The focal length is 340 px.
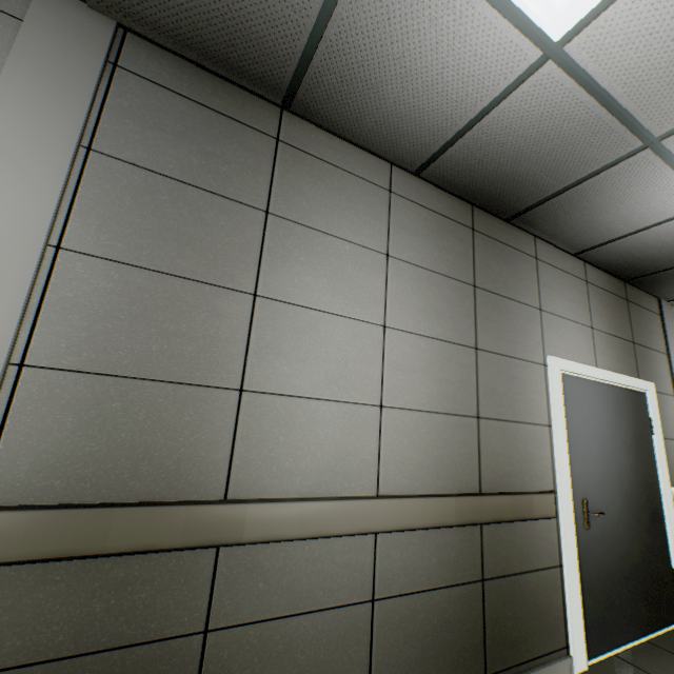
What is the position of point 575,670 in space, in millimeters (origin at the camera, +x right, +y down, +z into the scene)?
(1611, 2251, 2275)

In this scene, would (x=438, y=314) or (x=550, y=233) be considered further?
(x=550, y=233)

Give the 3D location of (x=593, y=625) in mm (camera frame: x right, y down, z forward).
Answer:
(1874, 2105, 2463)

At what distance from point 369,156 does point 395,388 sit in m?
1.57

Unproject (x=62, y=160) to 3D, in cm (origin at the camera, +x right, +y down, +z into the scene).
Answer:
(-115, -74, 141)

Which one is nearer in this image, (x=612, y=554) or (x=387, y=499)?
(x=387, y=499)

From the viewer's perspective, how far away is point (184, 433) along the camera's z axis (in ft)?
4.81

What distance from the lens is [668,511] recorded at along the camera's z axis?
10.7 feet

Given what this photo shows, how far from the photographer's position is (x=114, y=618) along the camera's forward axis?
49.0 inches

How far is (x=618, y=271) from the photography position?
11.7ft

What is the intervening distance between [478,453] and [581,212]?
2.09m

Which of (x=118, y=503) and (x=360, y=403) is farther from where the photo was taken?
(x=360, y=403)

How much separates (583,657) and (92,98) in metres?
4.41

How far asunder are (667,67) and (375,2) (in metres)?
1.45

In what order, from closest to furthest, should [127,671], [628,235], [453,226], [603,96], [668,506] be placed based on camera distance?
[127,671]
[603,96]
[453,226]
[628,235]
[668,506]

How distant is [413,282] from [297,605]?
1890 mm

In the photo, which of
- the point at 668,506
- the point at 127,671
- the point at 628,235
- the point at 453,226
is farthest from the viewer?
the point at 668,506

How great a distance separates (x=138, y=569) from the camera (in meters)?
1.31

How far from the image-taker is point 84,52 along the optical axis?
1533mm

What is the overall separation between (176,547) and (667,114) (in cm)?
325

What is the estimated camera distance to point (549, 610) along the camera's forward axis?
2.30m

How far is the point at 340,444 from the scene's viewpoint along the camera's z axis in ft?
5.91

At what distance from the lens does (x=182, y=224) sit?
1628 millimetres
